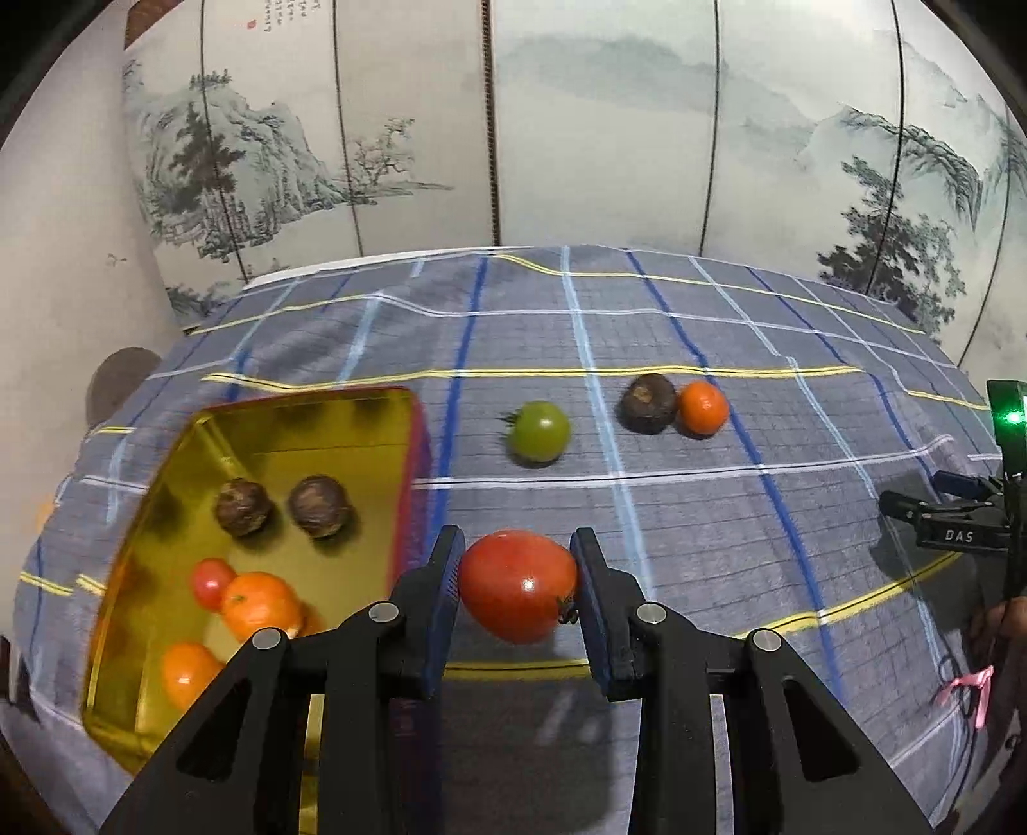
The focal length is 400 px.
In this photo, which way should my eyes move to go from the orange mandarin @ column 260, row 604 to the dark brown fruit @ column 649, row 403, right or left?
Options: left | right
right
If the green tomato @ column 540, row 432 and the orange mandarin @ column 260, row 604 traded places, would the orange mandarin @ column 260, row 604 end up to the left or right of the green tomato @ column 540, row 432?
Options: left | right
right
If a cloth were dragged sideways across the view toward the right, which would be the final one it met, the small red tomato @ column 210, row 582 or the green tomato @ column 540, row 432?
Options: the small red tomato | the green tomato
the green tomato
